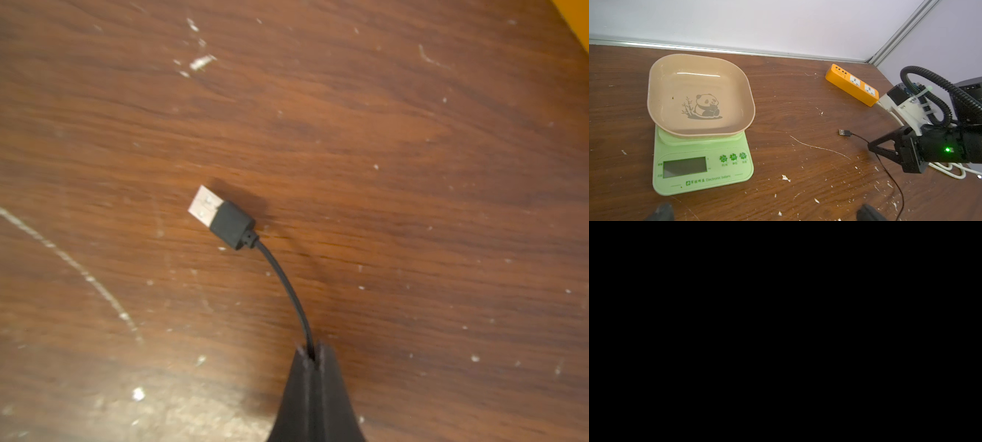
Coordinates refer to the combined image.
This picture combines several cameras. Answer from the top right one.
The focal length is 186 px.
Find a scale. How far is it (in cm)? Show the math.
Position in the image: (702, 171)
Endpoints: (653, 160), (752, 164)
Size in the image = sqrt((752 - 653)**2 + (164 - 160)**2) = 99 px
True size ~ 13.2 cm
Depth = focal length * true size / size in the image = 186 * 13.2 / 99 = 24.8 cm
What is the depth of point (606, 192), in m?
0.218
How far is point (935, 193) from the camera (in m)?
0.432
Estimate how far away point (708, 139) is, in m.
0.263
